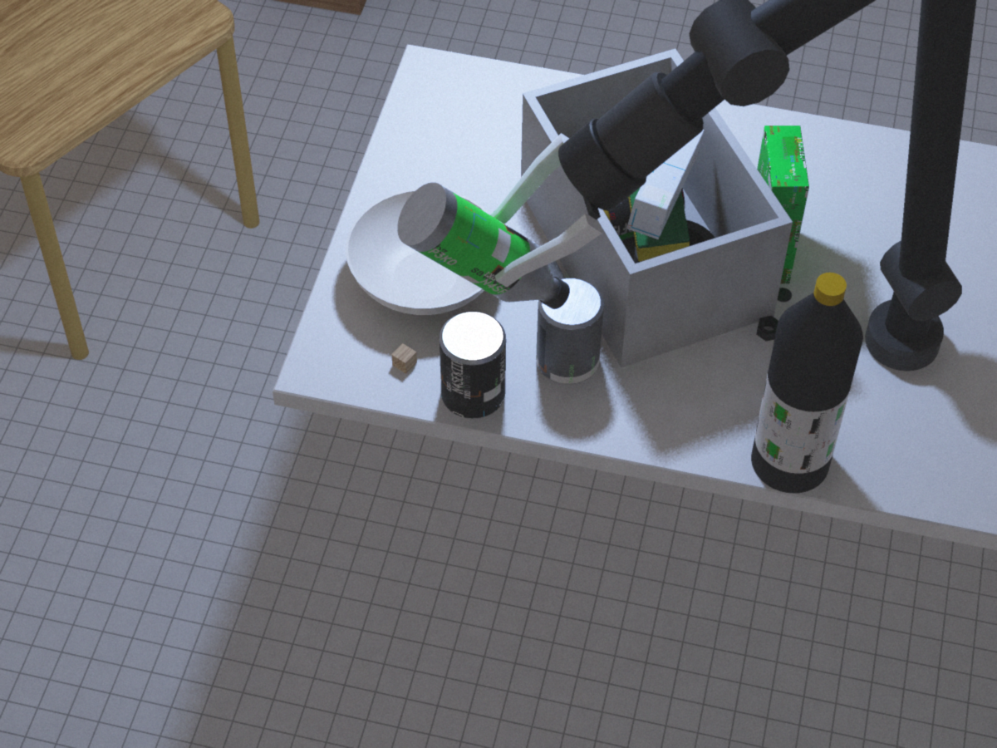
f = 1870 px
Camera distance of point [576, 324]? [m] Answer: 2.08 metres.
What's the as-the-crow-flies distance from the cube at [404, 358] to the nut at [765, 332]? [m] Answer: 0.42 metres.
depth from camera for point [720, 296]
[m] Answer: 2.15 metres.
Which object lies further away from the lens, point [646, 719] or the nut at [765, 332]? Answer: Point [646, 719].
